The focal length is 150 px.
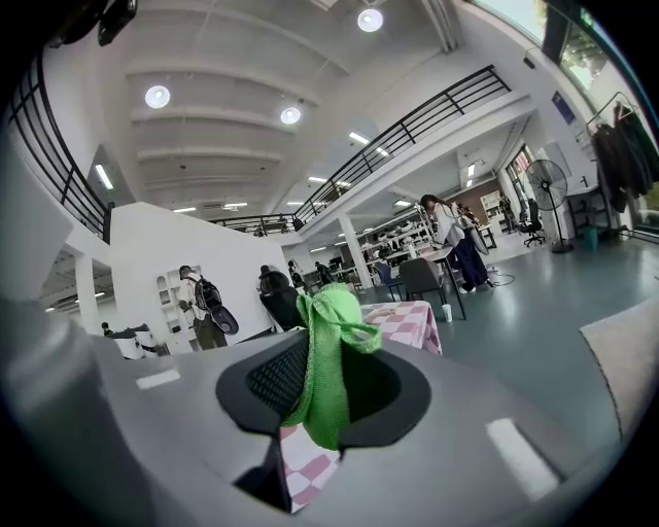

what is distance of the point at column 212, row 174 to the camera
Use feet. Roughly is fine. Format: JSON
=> {"value_ft": 17}
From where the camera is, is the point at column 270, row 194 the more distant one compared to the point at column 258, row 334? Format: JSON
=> {"value": true}
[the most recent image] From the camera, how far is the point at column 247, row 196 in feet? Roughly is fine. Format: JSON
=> {"value_ft": 24}
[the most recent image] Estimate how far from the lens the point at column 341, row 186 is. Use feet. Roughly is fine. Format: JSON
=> {"value_ft": 16}
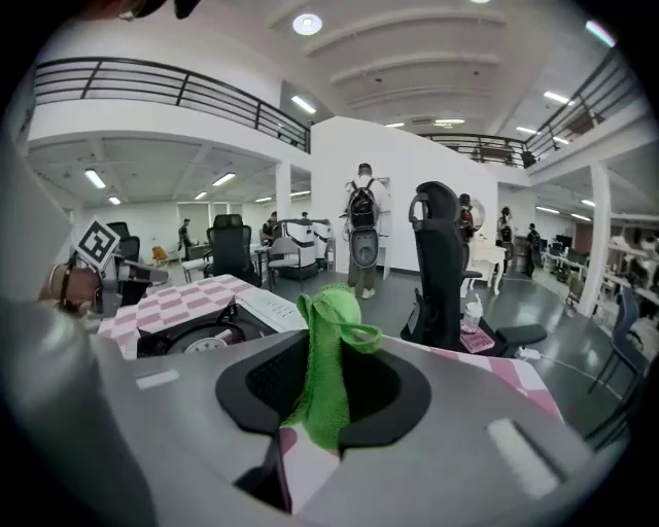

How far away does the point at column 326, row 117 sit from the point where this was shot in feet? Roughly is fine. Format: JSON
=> {"value_ft": 16}
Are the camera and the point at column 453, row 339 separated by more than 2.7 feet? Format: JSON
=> {"value": false}
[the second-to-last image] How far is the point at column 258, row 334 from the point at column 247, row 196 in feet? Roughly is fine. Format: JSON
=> {"value_ft": 23}
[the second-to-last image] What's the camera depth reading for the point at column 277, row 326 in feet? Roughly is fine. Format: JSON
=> {"value_ft": 9}
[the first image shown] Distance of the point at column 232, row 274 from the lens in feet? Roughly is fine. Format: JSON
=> {"value_ft": 10}
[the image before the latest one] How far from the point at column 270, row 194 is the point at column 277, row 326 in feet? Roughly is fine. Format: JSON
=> {"value_ft": 22}
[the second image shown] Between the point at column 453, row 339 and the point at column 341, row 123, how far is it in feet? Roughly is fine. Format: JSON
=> {"value_ft": 14}
